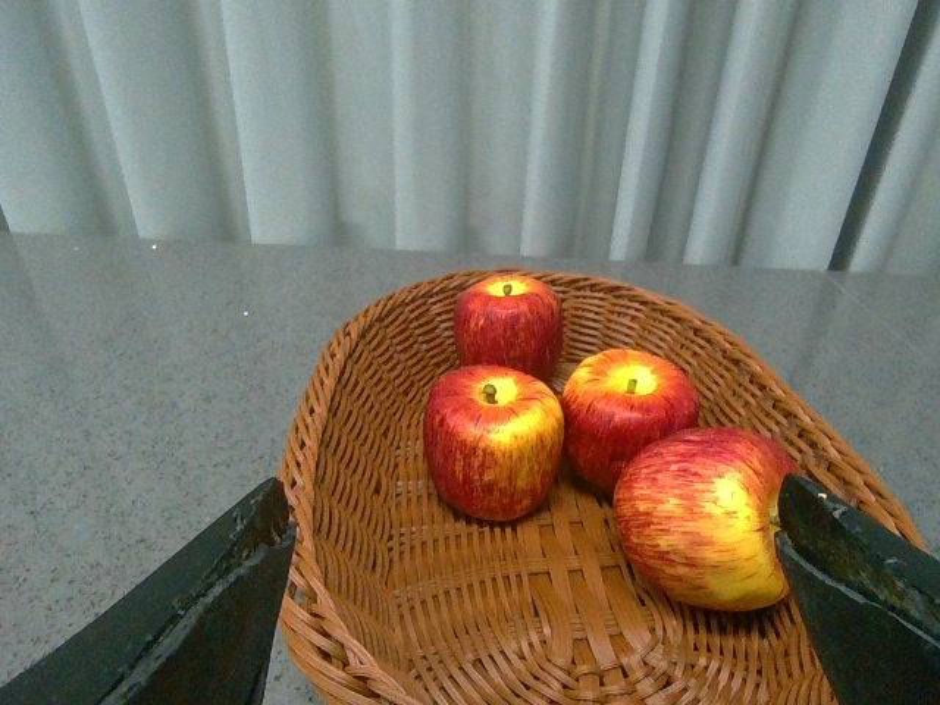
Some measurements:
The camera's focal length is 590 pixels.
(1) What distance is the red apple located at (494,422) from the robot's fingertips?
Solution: about 16.1 centimetres
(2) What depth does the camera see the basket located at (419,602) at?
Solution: about 24.8 centimetres
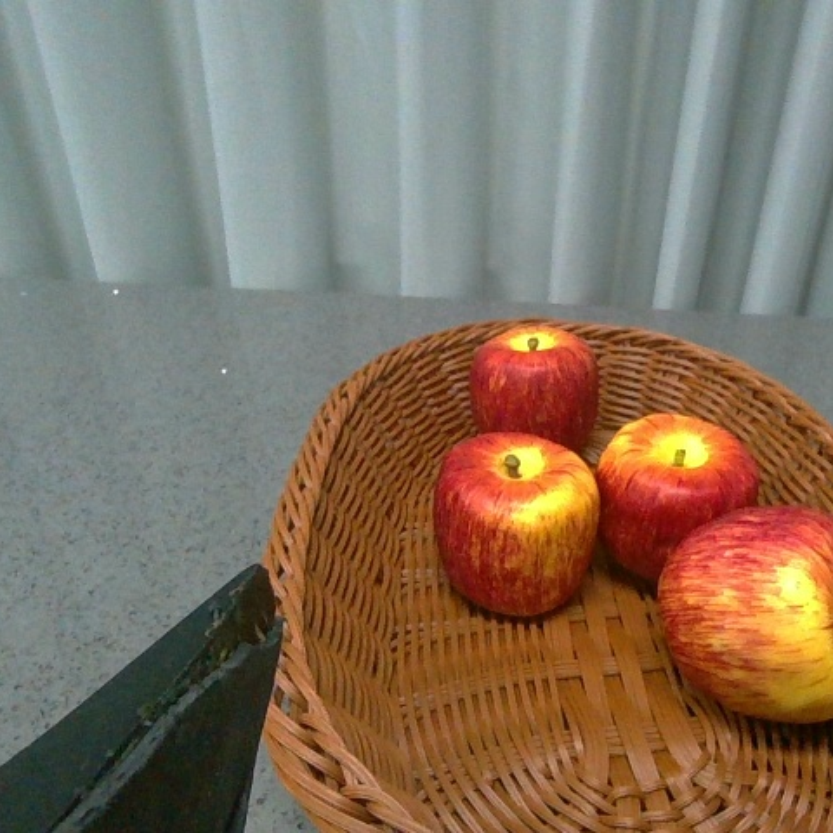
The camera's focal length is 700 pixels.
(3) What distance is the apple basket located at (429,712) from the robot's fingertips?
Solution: about 16.9 centimetres
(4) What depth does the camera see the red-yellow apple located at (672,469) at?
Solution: about 26.9 centimetres
